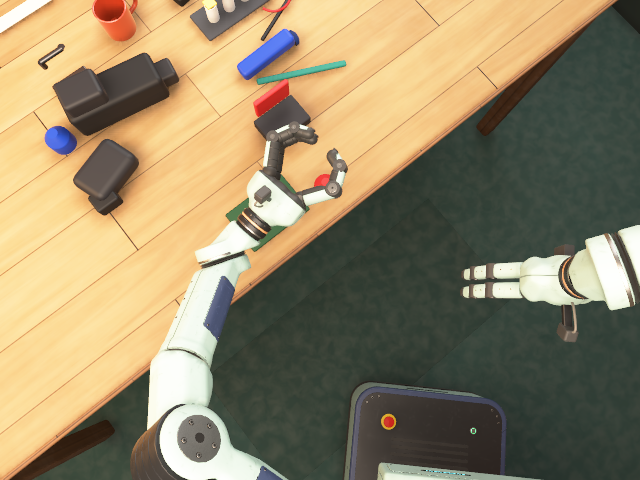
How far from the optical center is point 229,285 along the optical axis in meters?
0.81

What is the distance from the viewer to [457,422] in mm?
1572

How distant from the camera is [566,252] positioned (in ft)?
2.30

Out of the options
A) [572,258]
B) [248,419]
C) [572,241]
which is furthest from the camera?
[572,241]

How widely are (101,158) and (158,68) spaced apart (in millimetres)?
242

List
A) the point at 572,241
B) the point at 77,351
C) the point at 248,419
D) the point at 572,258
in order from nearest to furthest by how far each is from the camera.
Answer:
the point at 572,258 < the point at 77,351 < the point at 248,419 < the point at 572,241

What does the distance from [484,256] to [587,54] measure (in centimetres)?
100.4

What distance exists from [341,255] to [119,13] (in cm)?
110.4

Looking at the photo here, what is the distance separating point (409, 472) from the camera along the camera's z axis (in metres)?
0.91

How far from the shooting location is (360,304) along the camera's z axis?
6.189ft

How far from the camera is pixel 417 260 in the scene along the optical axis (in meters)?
1.92

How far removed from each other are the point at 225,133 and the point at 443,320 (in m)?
1.14

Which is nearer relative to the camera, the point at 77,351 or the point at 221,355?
the point at 77,351

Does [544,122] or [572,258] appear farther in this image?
[544,122]

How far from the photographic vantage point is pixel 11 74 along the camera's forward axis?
117.3 centimetres

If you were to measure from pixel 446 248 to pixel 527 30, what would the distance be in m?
0.90

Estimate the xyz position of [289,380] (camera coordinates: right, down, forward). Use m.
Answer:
(-0.112, 0.518, 1.828)

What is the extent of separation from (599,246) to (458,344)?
1.38m

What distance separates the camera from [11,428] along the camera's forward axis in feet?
3.37

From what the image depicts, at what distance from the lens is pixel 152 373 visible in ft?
2.22

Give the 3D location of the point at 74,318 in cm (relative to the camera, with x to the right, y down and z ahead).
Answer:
(-53.1, 17.0, 107.3)

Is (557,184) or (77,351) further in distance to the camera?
(557,184)

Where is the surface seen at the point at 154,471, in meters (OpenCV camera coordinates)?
(-0.192, 0.268, 0.575)
